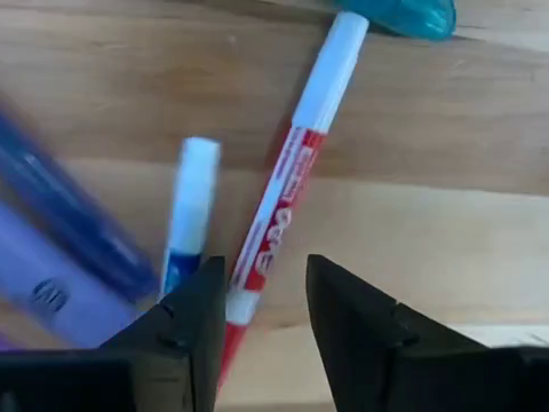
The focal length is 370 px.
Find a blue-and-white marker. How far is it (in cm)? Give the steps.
Location: (190, 212)
Endpoints: (172, 216), (210, 221)
Span in pixels = √((210 - 172)² + (221 - 216)²) = 38 px
Real span ≈ 1.1 cm
Distance from the camera = focal length × real span / span in pixels = 370 × 1.1 / 38 = 10.7 cm
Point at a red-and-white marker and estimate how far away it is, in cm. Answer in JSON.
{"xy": [291, 182], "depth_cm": 10.7}
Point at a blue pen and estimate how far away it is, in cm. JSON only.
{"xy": [12, 160], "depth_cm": 9.1}
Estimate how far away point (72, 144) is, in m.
0.099
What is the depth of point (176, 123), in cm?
10.2
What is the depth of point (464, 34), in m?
0.107
